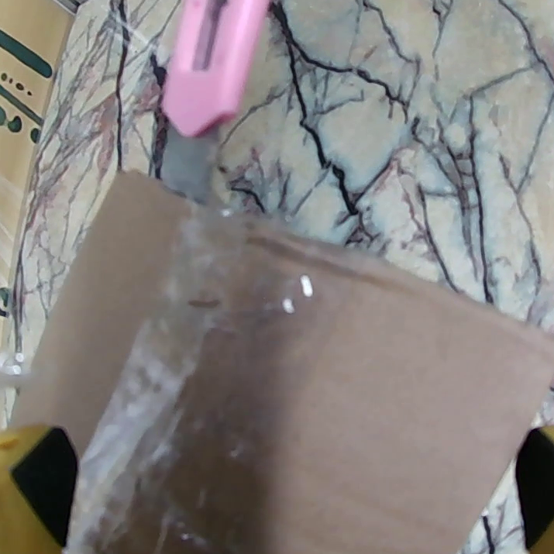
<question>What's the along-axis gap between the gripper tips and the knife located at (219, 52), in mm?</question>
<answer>66 mm</answer>
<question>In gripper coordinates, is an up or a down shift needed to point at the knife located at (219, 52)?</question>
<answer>Up</answer>
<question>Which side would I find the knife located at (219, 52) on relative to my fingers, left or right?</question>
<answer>Left</answer>
